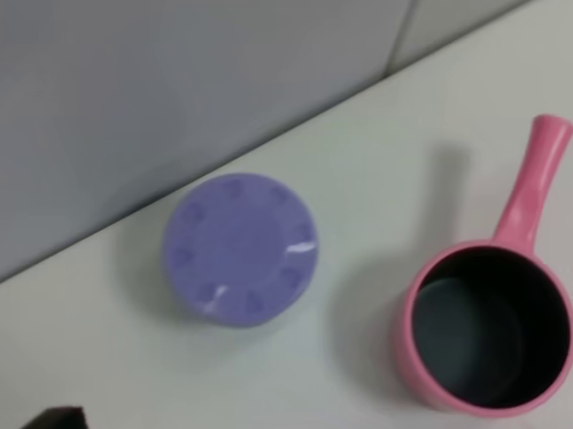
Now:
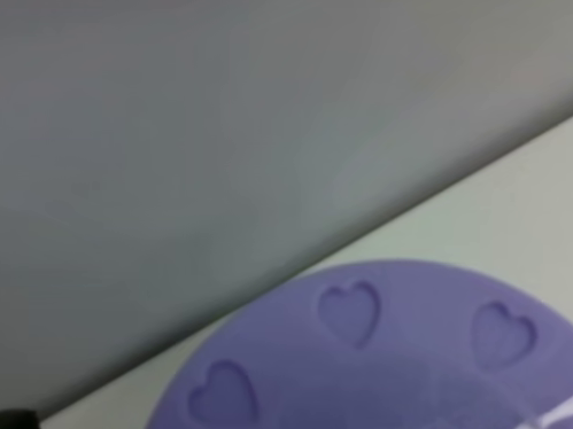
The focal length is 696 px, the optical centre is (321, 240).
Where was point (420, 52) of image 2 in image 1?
[264, 108]
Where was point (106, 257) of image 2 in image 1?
[145, 180]
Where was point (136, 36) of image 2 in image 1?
[171, 119]
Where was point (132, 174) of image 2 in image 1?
[160, 154]
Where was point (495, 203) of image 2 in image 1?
[293, 162]
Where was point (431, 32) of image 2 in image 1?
[267, 103]
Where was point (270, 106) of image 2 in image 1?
[208, 130]
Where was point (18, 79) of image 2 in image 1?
[138, 133]
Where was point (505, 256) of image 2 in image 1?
[295, 184]
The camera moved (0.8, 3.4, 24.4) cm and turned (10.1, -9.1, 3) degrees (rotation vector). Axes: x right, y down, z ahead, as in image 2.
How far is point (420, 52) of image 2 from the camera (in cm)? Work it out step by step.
In image 1: (264, 108)
Lens distortion: small
Without the rotation = (264, 108) rotated by (-10.1, 9.1, -3) degrees = (372, 233)
Disparity in y = 233 − 52 = 181 px
Pixels from centre = 233 − 240 = -7 px
Depth = (focal length × move down − pixels from centre × move ahead) ÷ disparity = (696 × 3.4 − (-7) × 24.4) ÷ 181 = (2366.4 − (-170.8)) ÷ 181 = 2537.2 ÷ 181 = 14.0 cm
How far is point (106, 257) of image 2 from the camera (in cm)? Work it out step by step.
In image 1: (145, 180)
Lens distortion: small
Without the rotation = (145, 180) rotated by (-10.1, 9.1, -3) degrees = (259, 309)
Disparity in x = 259 − 106 = 153 px
Pixels from centre = 259 − 321 = -62 px
Depth = (focal length × move right − pixels from centre × move ahead) ÷ disparity = (696 × 0.8 − (-62) × 24.4) ÷ 153 = (556.8 − (-1512.8)) ÷ 153 = 2069.6 ÷ 153 = 13.5 cm
